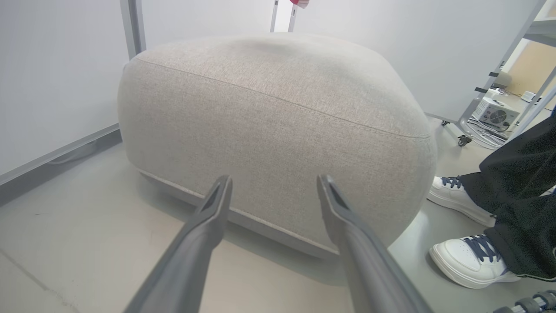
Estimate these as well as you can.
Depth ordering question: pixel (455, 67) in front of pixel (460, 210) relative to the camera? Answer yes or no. no
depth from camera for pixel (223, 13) 91.0 centimeters
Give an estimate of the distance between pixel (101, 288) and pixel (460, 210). 92.7 centimeters
